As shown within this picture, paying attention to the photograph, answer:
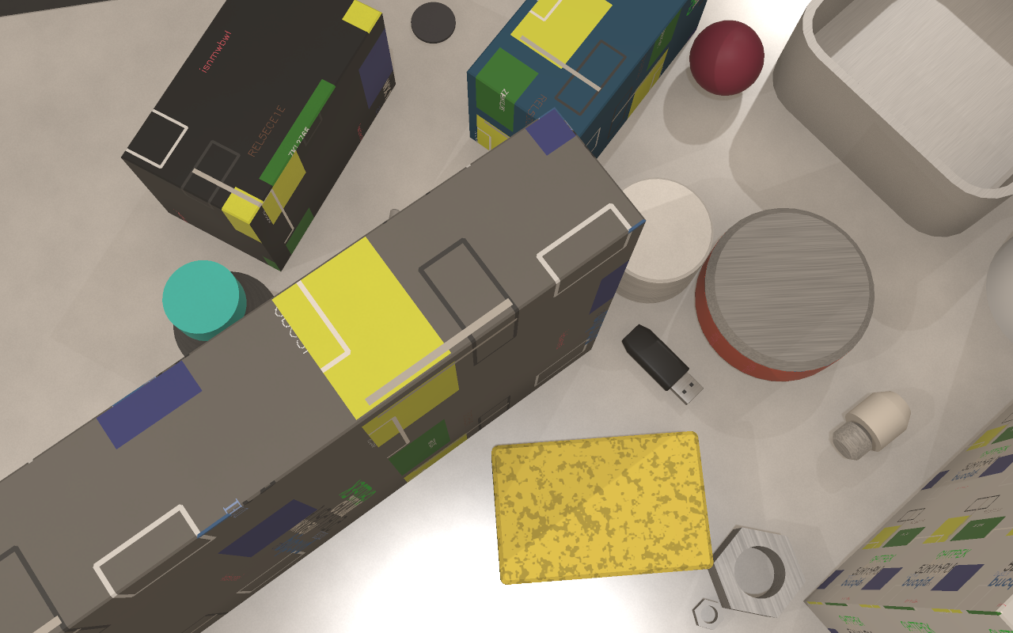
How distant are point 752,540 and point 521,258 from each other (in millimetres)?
231

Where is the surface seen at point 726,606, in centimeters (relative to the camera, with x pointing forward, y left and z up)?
(50.5, -10.6, -14.0)

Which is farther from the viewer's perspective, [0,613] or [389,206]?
[389,206]

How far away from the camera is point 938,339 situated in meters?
0.551

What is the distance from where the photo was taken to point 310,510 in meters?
0.414

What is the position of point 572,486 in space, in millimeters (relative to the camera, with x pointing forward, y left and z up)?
(494, -31, -80)

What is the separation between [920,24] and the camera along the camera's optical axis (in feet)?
1.946

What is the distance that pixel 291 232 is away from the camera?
54.0 cm

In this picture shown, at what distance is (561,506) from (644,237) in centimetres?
13.8

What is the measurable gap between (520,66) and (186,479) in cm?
26.6

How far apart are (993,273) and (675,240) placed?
0.579 ft

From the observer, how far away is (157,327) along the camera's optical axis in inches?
21.52

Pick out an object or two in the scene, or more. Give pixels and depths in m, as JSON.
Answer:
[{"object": "can", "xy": [784, 294], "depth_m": 0.519}, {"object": "box", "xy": [265, 119], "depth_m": 0.493}]

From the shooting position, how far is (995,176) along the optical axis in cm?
57.1

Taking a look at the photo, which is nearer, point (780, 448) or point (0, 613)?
point (0, 613)

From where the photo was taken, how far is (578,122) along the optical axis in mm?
495

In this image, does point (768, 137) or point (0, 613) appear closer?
point (0, 613)

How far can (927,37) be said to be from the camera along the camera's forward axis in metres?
0.591
